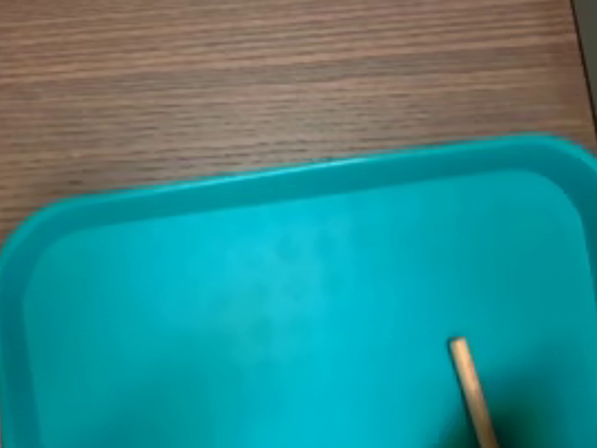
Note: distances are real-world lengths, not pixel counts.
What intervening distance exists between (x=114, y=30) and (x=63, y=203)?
0.09 m

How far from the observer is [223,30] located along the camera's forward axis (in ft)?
1.18

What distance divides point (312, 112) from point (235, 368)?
129 mm

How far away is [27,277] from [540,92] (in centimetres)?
26.7

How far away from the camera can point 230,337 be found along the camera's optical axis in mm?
339

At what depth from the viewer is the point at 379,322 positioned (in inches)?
14.02

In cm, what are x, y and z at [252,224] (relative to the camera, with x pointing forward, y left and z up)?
(34.8, 2.3, 0.0)

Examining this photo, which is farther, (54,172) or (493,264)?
(493,264)

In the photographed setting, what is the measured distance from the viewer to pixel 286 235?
1.151ft

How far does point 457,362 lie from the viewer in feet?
1.18

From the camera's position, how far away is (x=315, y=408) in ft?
1.13

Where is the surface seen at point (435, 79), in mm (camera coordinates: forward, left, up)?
(381, -64, 70)

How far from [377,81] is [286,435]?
177 millimetres

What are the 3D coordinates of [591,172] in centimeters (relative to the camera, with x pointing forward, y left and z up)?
(37.6, -13.5, 2.3)

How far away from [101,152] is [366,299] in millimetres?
144

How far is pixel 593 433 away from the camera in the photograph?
373mm

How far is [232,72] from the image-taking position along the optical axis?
358 millimetres

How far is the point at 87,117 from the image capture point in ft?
1.11

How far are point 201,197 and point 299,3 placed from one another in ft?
0.36

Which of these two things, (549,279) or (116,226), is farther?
(549,279)

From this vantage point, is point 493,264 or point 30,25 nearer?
point 30,25
